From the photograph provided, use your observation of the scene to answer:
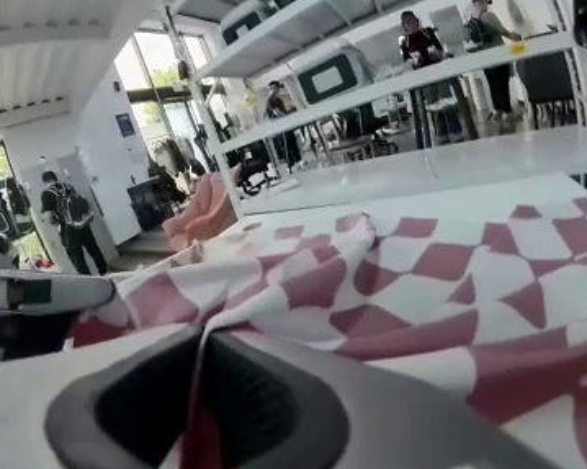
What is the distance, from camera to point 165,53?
14.433ft

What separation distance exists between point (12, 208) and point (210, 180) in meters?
3.131

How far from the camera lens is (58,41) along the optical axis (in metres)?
1.214

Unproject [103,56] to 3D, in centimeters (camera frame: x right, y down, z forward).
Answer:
(-211.8, -217.4, 189.1)

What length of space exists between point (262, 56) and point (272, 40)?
22.5 centimetres

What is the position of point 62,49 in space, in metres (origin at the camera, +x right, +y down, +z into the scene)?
(-2.472, -2.158, 1.509)

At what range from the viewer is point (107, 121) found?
10.574 feet

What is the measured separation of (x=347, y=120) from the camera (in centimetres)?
328.3

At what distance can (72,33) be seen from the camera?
131.3 centimetres

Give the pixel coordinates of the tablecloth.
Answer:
(466, 276)

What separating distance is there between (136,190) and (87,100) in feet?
5.637

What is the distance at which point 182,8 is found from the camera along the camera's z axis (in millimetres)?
950

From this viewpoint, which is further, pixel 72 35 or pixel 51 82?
pixel 51 82

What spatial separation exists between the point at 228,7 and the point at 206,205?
66.40 inches

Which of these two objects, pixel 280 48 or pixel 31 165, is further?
pixel 31 165

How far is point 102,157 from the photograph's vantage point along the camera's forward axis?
3.164 m

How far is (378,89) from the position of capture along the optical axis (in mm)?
851

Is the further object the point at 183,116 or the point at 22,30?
the point at 183,116
